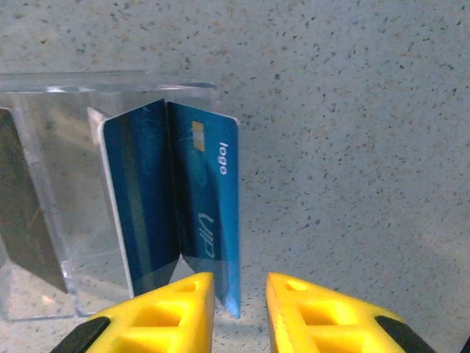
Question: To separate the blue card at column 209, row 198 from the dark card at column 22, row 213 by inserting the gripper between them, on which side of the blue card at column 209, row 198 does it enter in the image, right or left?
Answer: Left

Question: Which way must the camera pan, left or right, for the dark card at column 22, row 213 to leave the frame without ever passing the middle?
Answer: Right

